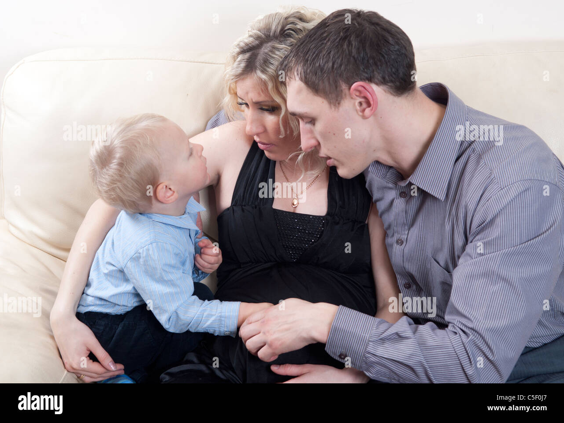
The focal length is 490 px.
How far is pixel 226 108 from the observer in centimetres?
152

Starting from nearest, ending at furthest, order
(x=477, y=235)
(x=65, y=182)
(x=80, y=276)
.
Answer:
(x=477, y=235) < (x=80, y=276) < (x=65, y=182)

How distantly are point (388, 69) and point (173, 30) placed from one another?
100 centimetres

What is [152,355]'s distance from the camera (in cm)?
132

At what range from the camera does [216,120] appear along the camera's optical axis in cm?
158

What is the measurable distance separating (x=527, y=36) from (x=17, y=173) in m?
1.78

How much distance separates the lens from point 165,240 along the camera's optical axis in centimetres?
120

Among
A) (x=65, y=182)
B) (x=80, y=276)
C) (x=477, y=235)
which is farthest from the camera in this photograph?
(x=65, y=182)

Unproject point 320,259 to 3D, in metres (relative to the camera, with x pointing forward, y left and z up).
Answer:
(1.41, -0.11, -0.14)

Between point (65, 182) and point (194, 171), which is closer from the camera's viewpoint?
point (194, 171)

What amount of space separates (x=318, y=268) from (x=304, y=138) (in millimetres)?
402

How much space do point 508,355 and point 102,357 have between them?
3.11 feet

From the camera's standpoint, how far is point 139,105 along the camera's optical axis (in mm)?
1530

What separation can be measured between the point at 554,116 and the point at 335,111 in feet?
2.41

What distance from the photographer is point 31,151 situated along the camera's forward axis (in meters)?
1.54

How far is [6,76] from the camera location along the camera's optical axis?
161 cm

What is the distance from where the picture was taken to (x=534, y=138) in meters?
1.13

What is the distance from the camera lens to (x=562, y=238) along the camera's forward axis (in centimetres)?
110

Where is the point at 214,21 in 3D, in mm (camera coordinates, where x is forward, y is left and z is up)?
(1768, 243, 686)

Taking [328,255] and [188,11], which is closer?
[328,255]

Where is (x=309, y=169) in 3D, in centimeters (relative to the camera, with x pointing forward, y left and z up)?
(150, -9, 13)

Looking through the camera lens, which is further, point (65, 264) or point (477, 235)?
point (65, 264)

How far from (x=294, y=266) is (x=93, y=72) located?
90cm
